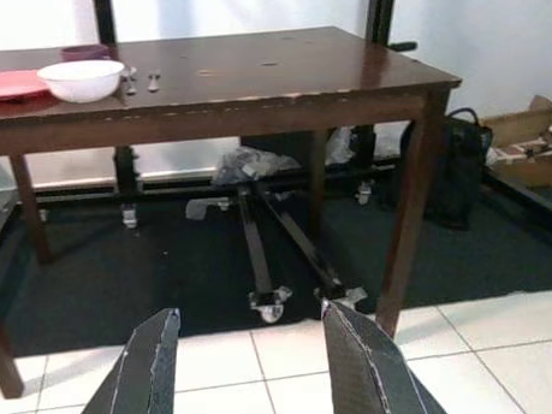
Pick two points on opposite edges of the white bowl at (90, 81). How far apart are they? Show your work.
Physical size: about 12.0 cm
Edges: (45, 81), (118, 81)
Size in the image = 118 - 45 = 73 px
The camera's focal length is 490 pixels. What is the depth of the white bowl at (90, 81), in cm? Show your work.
Depth = focal length * physical size / size in the image = 490 * 12.0 / 73 = 80.5 cm
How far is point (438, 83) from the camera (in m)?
0.838
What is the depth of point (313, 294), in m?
1.323
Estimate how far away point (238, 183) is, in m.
1.667
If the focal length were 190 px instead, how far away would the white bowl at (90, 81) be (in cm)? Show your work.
Depth = focal length * physical size / size in the image = 190 * 12.0 / 73 = 31.2 cm
